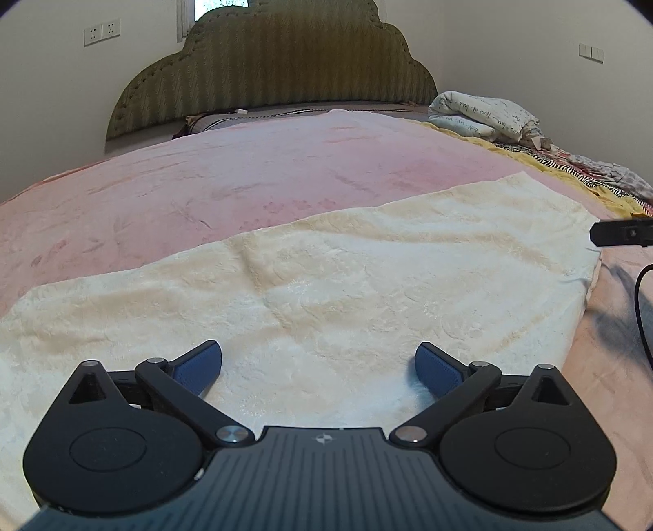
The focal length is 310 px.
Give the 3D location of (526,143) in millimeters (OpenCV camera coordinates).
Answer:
(686, -442, 787)

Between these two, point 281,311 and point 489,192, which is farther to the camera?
point 489,192

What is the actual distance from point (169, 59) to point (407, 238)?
1394 millimetres

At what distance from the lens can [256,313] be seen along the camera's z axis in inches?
6.27

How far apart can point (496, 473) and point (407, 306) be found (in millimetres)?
125

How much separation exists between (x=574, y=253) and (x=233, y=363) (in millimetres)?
312

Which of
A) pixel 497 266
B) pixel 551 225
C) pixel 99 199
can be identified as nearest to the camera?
pixel 497 266

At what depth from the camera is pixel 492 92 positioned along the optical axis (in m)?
1.608

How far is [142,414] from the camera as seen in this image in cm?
5.9

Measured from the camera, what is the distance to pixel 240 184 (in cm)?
32.6

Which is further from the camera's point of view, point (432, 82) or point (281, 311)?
point (432, 82)

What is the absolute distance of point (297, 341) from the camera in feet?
0.481

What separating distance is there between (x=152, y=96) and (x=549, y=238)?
1.444 m

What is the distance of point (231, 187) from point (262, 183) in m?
0.036

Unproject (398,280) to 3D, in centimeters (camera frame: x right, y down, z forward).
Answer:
(4.6, 0.3, 18.0)

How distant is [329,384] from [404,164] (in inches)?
13.93

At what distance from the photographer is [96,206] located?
0.990ft

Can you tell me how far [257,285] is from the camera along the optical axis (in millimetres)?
176

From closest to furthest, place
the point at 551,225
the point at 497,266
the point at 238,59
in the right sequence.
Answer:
the point at 497,266 → the point at 551,225 → the point at 238,59

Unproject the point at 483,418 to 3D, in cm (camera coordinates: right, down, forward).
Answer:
(4.0, 3.5, 6.1)

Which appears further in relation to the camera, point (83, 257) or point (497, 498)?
point (83, 257)

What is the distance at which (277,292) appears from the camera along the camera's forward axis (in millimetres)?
171

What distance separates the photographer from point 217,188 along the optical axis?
12.55 inches
